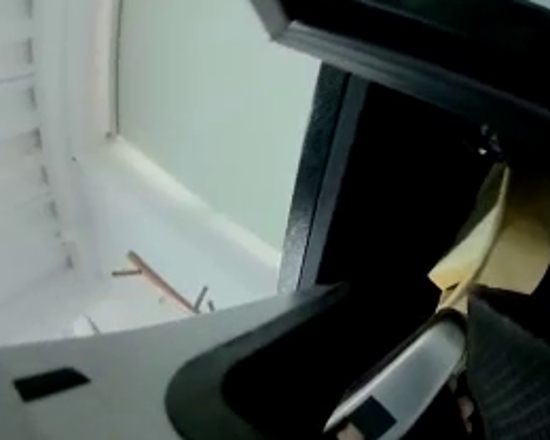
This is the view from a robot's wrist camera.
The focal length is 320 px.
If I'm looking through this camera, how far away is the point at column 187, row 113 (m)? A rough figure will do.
1.29
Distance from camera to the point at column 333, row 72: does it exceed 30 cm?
No.
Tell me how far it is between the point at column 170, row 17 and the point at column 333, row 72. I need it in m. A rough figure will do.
1.27
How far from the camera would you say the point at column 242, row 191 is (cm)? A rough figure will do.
130
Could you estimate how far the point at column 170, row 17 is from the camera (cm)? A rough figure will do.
114
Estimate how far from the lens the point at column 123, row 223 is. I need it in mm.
1675
